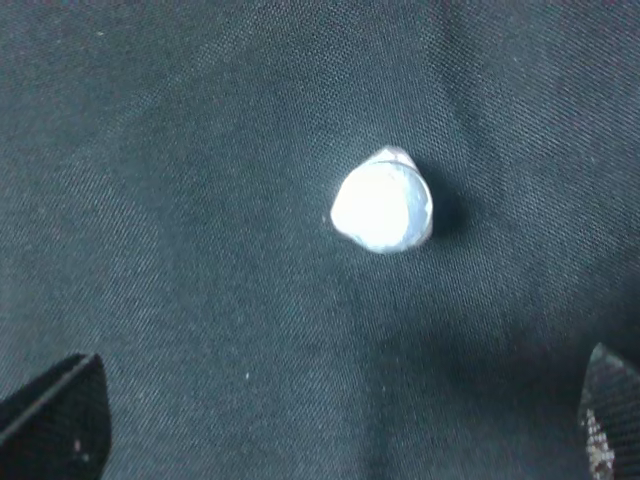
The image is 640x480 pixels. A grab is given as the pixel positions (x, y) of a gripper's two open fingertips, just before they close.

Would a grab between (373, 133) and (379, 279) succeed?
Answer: Yes

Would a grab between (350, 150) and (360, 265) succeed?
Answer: Yes

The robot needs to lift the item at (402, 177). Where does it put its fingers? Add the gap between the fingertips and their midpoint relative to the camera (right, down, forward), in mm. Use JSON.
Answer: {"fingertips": [[323, 242], [444, 168]], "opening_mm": 55, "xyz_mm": [25, -12, 238]}

